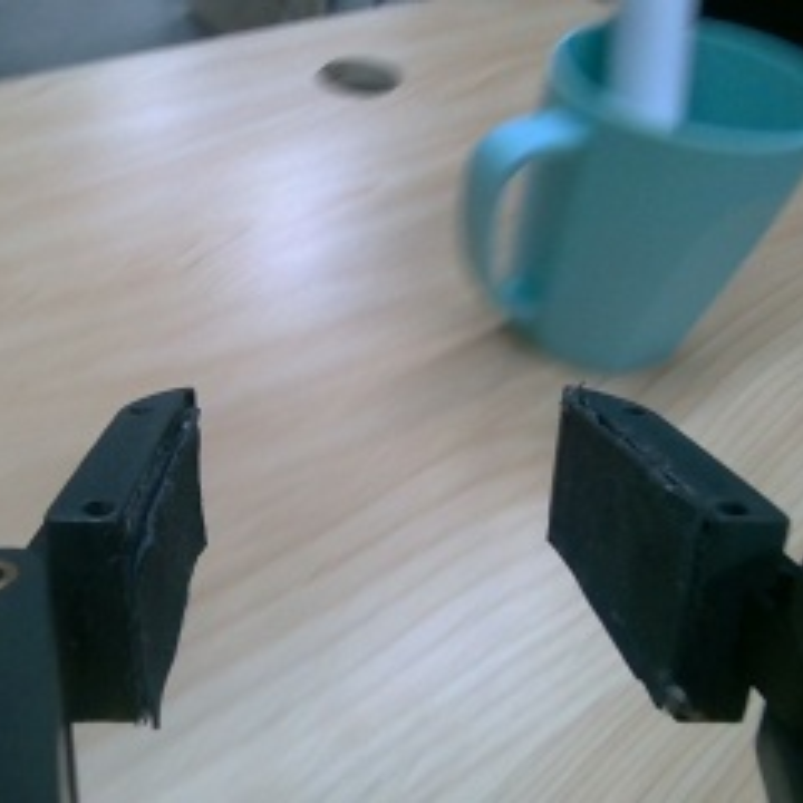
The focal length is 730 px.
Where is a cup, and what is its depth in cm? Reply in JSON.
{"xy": [647, 202], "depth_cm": 21.3}
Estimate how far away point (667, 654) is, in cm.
7.5
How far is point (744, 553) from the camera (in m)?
0.069
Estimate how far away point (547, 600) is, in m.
0.211
